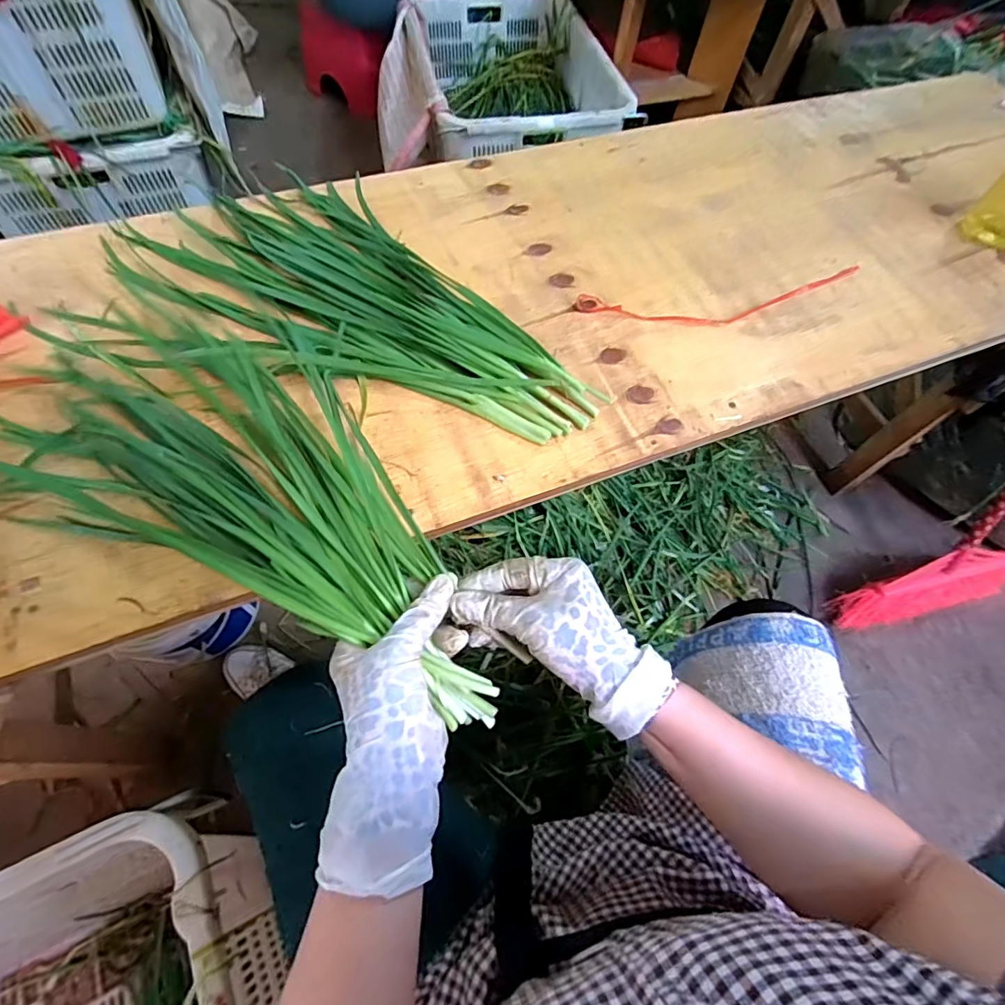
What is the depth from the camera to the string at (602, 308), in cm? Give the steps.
Opposite edges: (572, 304), (853, 275)
Real span across the line of sight ≈ 28.6 cm
Span in pixels = √((853 − 572)² + (304 − 275)²) = 282 px
Focal length ≈ 520 px
Distance = focal length × real span ÷ span in pixels = 520 × 28.6 ÷ 282 = 52.7 cm
